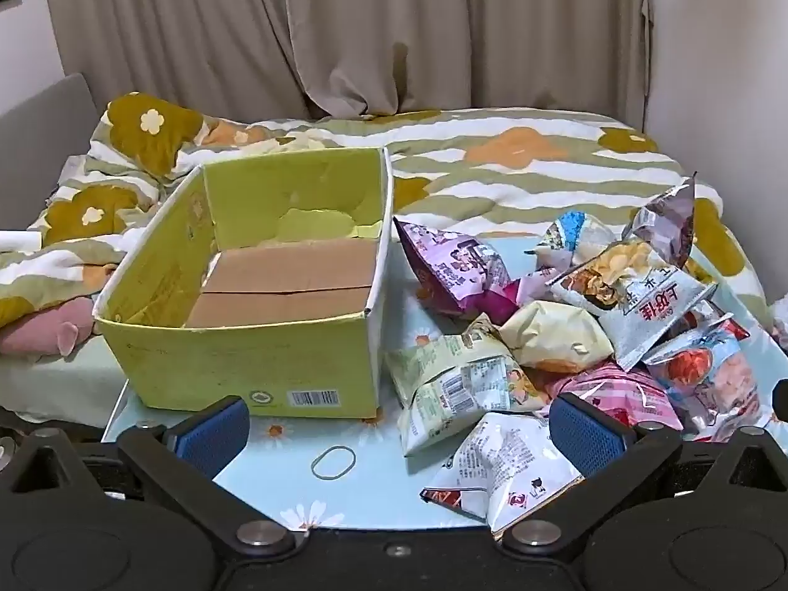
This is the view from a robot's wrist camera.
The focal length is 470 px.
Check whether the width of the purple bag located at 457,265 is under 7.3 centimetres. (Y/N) N
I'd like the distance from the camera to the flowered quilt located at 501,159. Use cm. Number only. 116.4
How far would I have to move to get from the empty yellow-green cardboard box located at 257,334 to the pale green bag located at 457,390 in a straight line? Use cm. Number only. 15.6
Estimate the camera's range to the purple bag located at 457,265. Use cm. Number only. 44.5
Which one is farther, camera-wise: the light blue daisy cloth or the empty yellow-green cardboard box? light blue daisy cloth
